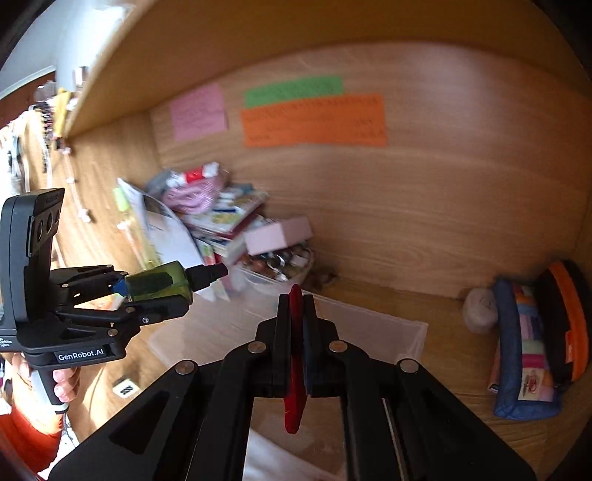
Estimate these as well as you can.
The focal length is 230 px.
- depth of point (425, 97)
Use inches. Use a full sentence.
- Relative to the camera, point (425, 97) sits at a depth of 7.0 inches.
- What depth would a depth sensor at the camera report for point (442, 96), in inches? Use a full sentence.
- Point (442, 96) lies at roughly 6.6 inches from the camera.
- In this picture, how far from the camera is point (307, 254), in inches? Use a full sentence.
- The camera is separated from point (307, 254) by 13.4 inches.
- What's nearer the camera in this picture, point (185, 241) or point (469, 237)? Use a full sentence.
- The nearer to the camera, of point (185, 241) and point (469, 237), is point (469, 237).
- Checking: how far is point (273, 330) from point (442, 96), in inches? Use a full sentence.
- Point (442, 96) lies at a distance from point (273, 330) of about 10.7 inches.
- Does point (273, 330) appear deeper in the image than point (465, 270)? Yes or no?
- no
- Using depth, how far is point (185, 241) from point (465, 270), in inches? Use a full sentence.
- The distance of point (185, 241) from point (465, 270) is about 16.0 inches.
